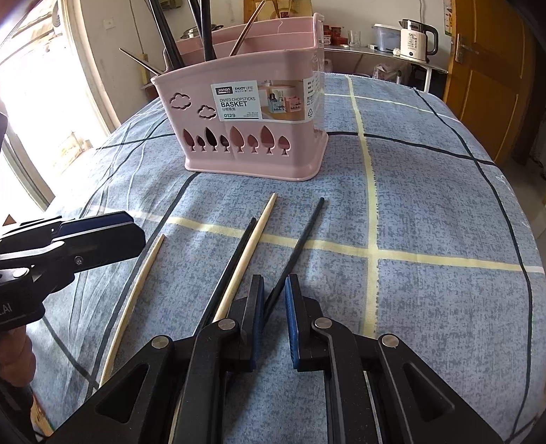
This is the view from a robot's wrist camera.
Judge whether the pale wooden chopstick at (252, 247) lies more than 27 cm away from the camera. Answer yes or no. no
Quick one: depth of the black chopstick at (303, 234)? ~14.6 cm
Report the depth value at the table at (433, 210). ~14.0 cm
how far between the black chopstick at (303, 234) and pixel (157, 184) ~16.3 cm
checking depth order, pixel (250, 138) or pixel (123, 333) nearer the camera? pixel (123, 333)
